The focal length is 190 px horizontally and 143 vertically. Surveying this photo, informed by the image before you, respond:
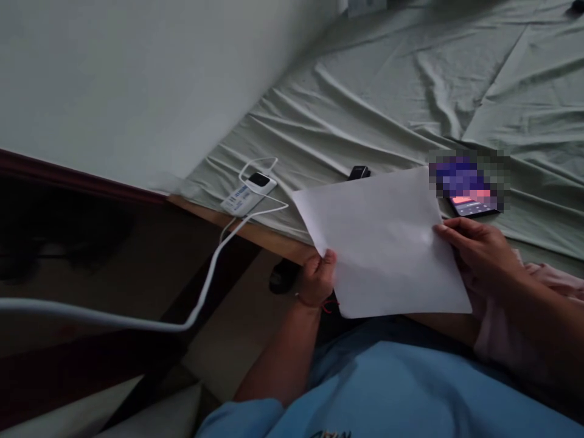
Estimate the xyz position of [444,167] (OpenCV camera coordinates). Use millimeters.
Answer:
(279, -133, 293)

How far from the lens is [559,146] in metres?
0.202

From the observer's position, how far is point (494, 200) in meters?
0.233

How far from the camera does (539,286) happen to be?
13.8cm

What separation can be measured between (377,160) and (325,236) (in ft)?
0.882

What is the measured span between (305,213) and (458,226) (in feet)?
0.776

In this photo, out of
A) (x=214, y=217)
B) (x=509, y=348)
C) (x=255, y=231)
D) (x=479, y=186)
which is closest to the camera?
(x=509, y=348)

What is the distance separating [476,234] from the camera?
195 mm

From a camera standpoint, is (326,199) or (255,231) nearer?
(326,199)

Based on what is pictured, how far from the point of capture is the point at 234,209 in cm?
53.7

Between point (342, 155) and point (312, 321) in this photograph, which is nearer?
point (312, 321)

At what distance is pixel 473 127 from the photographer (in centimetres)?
29.7

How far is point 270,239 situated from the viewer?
0.475m

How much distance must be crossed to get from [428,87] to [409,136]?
0.634ft

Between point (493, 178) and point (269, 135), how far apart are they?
1.963 feet

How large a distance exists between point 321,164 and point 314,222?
25.7cm

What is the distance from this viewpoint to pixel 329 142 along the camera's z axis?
18.99 inches

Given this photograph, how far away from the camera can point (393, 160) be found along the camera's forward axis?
14.83 inches

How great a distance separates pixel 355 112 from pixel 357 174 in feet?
0.917

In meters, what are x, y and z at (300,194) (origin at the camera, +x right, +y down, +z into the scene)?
(0.014, -0.048, 0.303)

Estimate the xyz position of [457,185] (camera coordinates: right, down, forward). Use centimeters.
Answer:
(29.7, -8.3, 27.7)

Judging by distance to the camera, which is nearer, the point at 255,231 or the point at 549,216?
the point at 549,216

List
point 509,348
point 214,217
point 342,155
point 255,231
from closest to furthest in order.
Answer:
1. point 509,348
2. point 342,155
3. point 255,231
4. point 214,217
